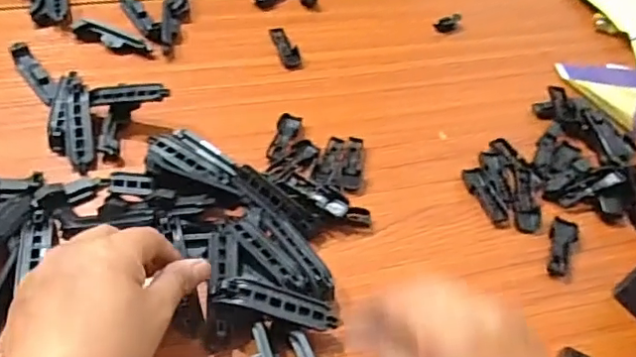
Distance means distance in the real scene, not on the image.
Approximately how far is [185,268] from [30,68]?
0.263 metres

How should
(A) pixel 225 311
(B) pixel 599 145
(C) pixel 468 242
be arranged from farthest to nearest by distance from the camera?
1. (B) pixel 599 145
2. (C) pixel 468 242
3. (A) pixel 225 311

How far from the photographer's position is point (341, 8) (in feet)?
1.955

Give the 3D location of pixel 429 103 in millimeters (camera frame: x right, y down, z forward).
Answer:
(97, -66, 518)

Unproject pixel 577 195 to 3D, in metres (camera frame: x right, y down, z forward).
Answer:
(0.199, 0.013, 0.459)

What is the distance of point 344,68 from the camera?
0.527 m

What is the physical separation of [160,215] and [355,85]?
226 mm

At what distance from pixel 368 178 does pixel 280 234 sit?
0.327 ft

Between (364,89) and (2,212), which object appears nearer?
(2,212)

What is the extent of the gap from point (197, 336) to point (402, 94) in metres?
0.284

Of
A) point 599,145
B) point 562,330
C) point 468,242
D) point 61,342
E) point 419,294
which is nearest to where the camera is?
point 61,342

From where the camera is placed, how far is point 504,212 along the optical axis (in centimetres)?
43.9

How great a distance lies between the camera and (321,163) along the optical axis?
44.4 cm

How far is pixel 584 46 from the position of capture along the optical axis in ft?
2.003

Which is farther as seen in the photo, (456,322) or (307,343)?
(307,343)

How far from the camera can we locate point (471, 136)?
1.624 ft

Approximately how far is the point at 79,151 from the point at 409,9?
1.200 ft

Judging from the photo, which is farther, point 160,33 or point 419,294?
point 160,33

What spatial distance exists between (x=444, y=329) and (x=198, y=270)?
0.146m

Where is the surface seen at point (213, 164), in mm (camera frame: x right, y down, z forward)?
(-77, -11, 421)

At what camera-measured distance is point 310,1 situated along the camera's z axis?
0.586 metres

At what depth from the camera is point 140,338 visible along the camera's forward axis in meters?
0.272

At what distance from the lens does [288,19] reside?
0.570 metres
